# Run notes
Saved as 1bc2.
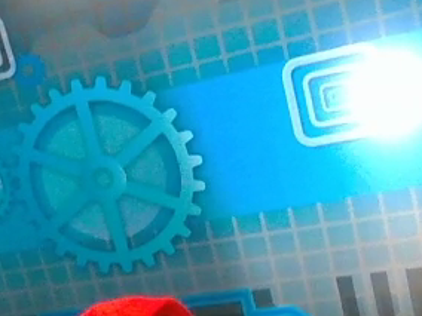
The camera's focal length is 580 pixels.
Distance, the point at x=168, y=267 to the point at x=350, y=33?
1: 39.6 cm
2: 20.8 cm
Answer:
1
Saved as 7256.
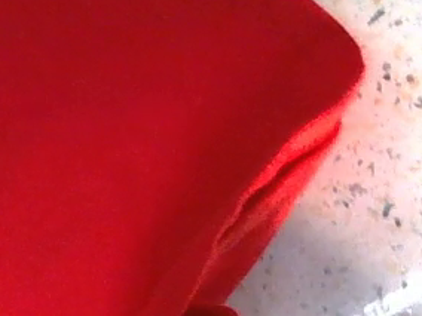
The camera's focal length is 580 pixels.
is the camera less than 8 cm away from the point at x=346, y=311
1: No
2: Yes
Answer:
1
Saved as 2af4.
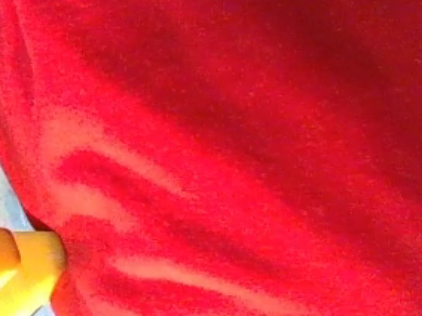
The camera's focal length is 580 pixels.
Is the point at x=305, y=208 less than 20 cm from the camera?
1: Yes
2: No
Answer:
1
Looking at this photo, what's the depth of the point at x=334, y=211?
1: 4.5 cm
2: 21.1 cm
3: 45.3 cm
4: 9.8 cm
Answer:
4
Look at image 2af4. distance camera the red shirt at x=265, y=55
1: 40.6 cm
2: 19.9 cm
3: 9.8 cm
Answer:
3
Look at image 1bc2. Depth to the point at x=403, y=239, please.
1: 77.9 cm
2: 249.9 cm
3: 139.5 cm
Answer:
1
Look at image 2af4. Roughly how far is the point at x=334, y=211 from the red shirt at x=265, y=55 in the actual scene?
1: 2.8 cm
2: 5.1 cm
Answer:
1
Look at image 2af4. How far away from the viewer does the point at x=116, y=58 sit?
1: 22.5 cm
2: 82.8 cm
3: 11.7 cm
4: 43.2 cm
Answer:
3
